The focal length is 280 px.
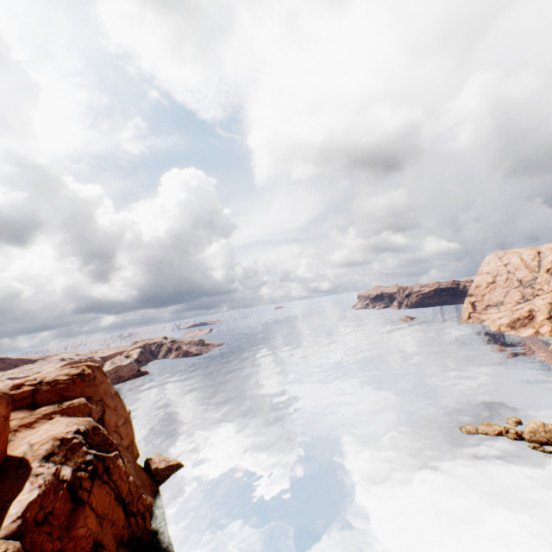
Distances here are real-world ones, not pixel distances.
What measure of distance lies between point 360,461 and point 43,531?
37.0m

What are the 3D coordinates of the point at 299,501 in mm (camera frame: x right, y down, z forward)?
(3027, 28780, 35219)

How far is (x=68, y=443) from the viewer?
2827 cm

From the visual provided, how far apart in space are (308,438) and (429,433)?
20.0m

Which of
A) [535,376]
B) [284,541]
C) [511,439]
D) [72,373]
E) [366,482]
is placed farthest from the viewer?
[535,376]

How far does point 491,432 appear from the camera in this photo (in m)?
41.9

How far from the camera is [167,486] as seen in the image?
139 feet

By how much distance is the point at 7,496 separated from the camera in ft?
73.8

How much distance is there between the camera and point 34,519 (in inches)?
835

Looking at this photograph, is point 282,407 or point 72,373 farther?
point 282,407

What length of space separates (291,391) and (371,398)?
20.9 meters

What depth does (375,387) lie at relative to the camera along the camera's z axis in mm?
66312

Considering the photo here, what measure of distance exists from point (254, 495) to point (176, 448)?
75.7 feet

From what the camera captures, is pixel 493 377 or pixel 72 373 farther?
pixel 493 377

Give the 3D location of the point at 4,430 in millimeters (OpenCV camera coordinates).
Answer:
(-26966, 15391, 27438)

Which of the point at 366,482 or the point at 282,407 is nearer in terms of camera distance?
the point at 366,482

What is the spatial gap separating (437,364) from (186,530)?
68.9m

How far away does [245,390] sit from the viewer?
3130 inches

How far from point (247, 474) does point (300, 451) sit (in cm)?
920

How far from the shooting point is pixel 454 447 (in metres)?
40.6

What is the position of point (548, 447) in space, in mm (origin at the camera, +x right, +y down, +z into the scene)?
(36942, 23242, 37469)

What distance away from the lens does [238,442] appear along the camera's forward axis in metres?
51.7

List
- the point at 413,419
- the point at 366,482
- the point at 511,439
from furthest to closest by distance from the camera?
the point at 413,419
the point at 511,439
the point at 366,482
